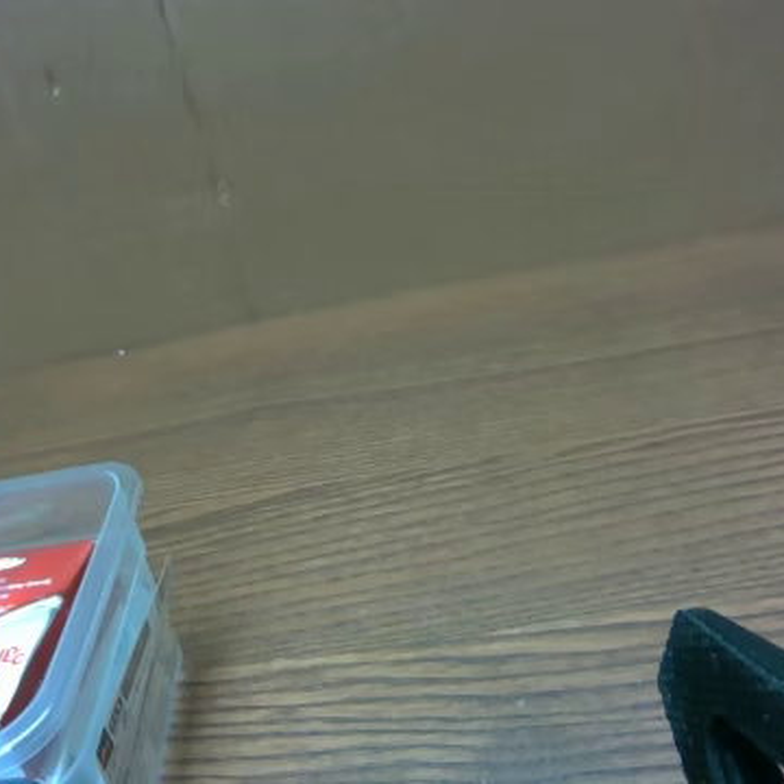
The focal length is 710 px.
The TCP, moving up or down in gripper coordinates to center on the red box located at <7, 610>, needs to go 5 inches down.
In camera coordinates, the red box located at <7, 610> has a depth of 11 inches.
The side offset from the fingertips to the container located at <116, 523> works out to 3 inches to the left.
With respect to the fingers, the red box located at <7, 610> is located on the left.
